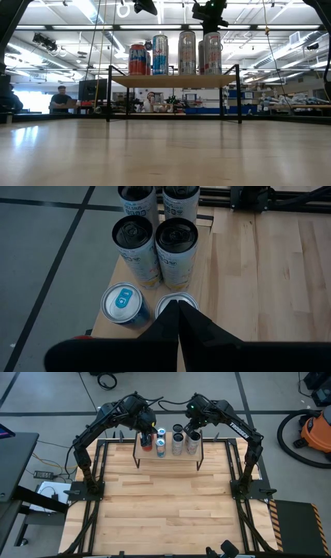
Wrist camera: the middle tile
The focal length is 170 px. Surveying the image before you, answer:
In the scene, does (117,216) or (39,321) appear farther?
(117,216)

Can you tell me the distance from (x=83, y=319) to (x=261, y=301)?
1308mm

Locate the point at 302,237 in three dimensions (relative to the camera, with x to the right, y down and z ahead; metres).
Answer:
(0.442, -0.143, 0.539)

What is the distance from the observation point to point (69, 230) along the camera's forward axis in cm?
170.7

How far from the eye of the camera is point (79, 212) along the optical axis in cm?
179.5

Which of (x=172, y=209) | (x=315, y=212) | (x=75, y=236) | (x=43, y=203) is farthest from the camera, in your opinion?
(x=43, y=203)

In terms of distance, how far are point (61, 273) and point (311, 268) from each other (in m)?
1.735

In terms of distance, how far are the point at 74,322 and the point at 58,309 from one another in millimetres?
193

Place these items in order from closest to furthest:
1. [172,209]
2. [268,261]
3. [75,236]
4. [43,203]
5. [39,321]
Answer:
1. [172,209]
2. [268,261]
3. [39,321]
4. [75,236]
5. [43,203]

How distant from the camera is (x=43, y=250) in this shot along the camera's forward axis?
1.639m

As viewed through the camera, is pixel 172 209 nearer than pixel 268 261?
Yes

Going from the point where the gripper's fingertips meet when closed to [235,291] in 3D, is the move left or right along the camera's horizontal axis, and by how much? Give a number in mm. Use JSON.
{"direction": "right", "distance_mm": 191}

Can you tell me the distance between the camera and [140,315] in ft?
0.693

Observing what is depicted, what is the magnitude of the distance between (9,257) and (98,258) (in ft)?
3.032

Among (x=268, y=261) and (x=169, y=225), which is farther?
(x=268, y=261)

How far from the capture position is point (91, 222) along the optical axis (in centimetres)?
172.1

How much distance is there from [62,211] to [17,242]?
546 millimetres

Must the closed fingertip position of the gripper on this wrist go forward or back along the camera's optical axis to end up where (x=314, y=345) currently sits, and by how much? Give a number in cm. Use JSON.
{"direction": "back", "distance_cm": 7.4}

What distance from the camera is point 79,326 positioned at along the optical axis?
1.326 metres

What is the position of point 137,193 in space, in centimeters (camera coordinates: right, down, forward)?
(-4.3, -13.0, 24.7)

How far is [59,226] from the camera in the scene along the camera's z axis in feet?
5.722

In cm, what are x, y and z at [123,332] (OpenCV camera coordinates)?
(-8.2, 10.1, 32.1)

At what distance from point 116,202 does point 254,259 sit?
1.707 meters

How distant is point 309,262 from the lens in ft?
1.655

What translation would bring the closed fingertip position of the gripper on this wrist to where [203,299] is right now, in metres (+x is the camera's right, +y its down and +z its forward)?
(0.097, 0.035, 0.376)

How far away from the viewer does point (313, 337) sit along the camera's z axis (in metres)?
0.425

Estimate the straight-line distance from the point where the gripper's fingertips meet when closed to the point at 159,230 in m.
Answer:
0.137
